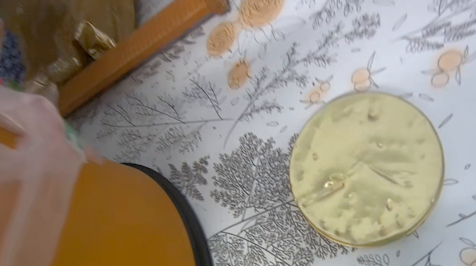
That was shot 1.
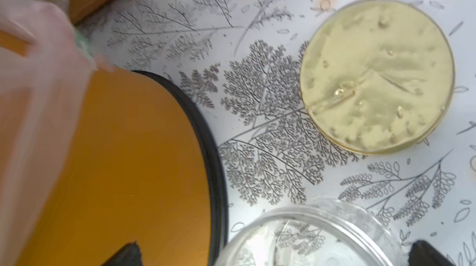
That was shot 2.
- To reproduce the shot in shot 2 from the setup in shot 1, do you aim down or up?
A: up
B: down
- B: down
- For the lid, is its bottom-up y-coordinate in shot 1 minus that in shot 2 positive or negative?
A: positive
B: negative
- B: negative
